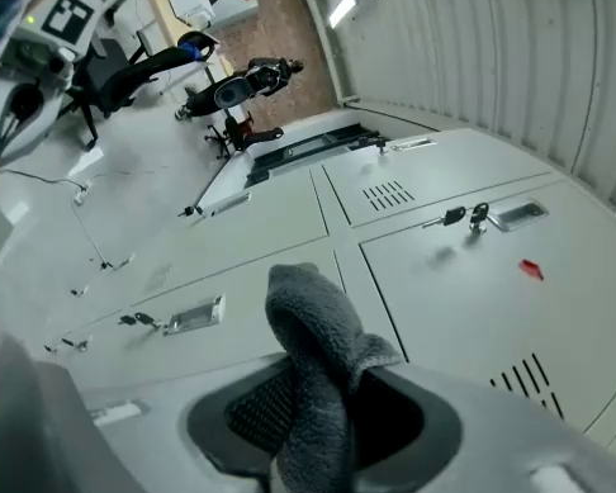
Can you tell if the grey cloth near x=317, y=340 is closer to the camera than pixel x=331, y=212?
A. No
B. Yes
B
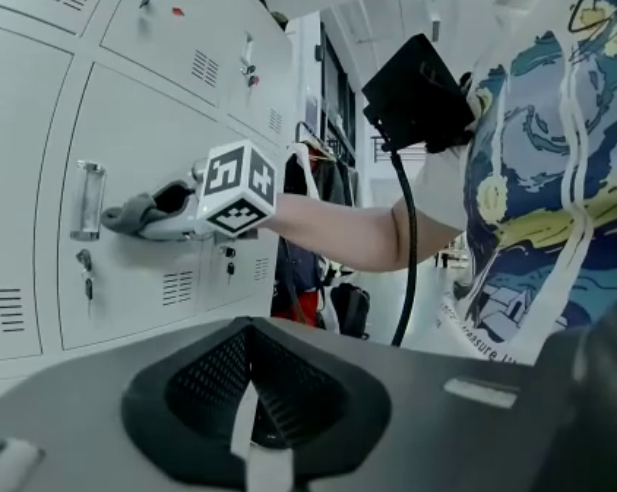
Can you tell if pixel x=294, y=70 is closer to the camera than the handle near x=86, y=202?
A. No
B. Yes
A
